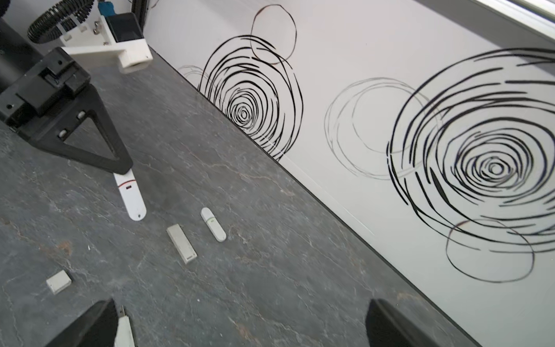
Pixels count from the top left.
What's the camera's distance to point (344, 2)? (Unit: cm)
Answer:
Maybe 50.9 centimeters.
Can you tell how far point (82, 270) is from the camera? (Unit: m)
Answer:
Estimated at 0.282 meters.
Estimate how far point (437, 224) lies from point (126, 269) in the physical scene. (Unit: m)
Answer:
Approximately 0.556 meters.
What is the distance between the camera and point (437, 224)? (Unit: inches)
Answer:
About 22.2 inches.
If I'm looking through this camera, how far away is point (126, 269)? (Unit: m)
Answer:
The camera is 0.308 meters from point (126, 269).
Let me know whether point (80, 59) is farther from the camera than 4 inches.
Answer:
Yes.
